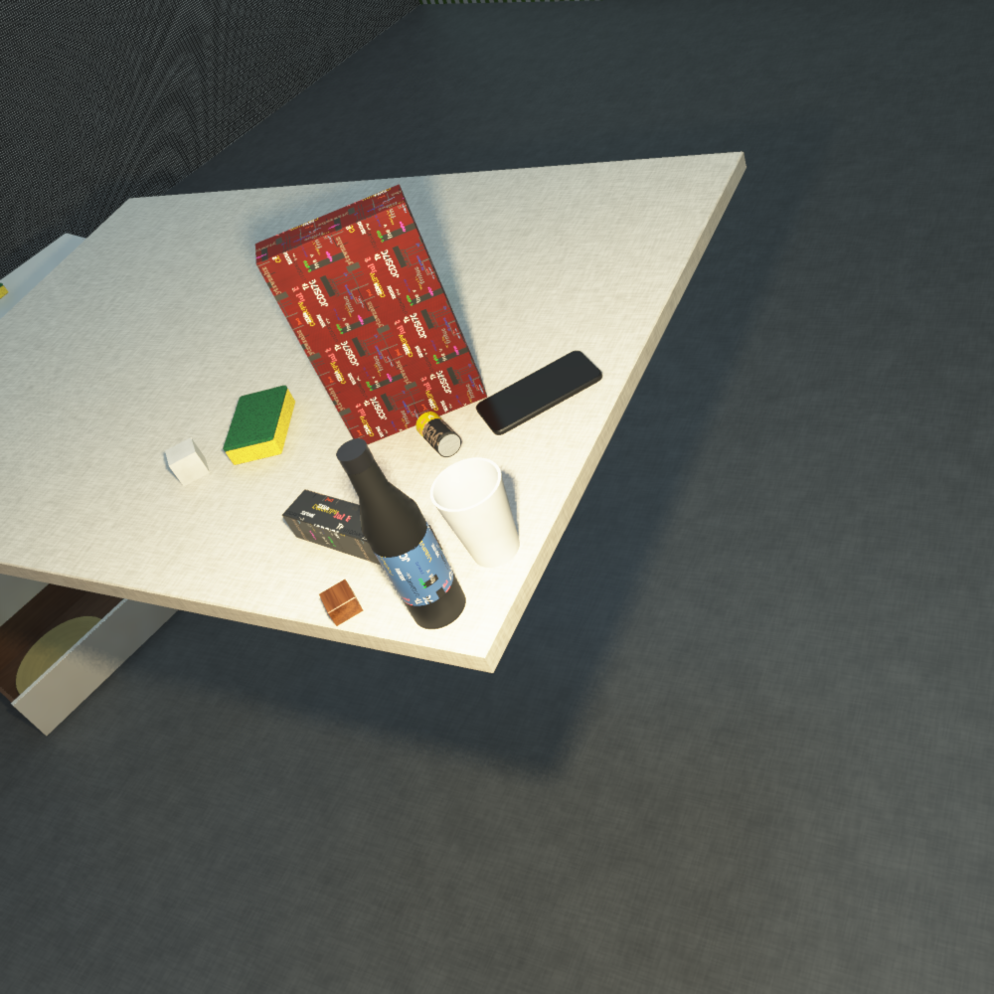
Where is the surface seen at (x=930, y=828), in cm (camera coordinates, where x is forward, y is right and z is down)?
(166.0, 67.8, 51.8)

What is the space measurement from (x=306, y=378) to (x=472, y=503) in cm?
48.4

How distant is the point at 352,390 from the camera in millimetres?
1304

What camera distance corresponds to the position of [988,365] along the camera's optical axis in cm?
231.7

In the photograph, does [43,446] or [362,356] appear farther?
[43,446]

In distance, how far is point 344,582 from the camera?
1157mm

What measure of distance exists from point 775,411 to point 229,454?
56.33 inches

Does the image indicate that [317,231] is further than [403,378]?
No

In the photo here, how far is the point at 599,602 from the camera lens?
219.6 cm

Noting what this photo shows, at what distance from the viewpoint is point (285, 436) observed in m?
1.428

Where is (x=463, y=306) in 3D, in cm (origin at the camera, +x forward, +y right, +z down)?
(152.2, -4.8, -27.3)

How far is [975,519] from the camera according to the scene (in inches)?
80.42

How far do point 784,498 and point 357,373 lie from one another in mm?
1232

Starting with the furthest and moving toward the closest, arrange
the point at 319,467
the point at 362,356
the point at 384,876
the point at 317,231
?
1. the point at 384,876
2. the point at 319,467
3. the point at 362,356
4. the point at 317,231

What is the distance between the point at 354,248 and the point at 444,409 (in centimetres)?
25.0

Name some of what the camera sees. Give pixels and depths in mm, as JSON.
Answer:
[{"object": "cup", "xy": [481, 520], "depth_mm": 1075}, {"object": "phone", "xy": [538, 392], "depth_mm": 1312}]

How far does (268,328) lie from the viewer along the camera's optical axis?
165.9cm

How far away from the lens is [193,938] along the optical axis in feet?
6.376
